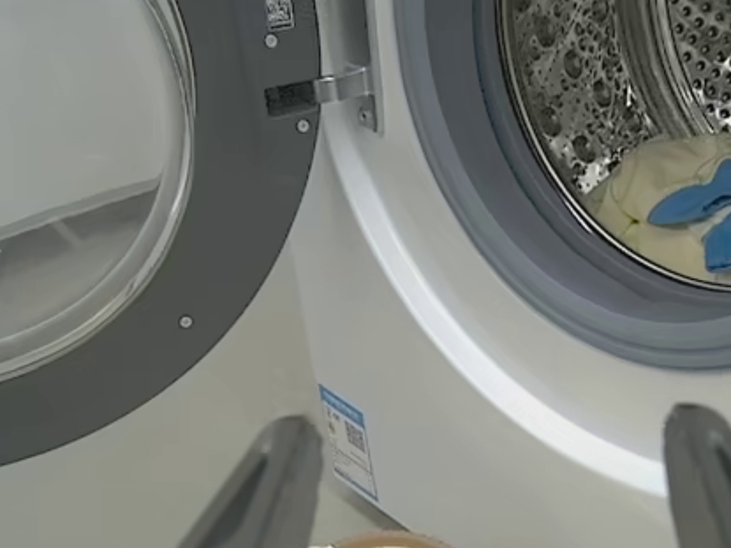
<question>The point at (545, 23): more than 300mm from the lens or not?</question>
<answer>Yes</answer>
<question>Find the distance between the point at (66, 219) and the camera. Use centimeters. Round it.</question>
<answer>50cm</answer>
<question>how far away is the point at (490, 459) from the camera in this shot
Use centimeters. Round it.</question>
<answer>61cm</answer>
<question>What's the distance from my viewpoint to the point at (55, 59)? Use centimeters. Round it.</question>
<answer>46cm</answer>
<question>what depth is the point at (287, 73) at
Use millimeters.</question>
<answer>540mm</answer>
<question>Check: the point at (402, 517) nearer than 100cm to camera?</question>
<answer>Yes</answer>
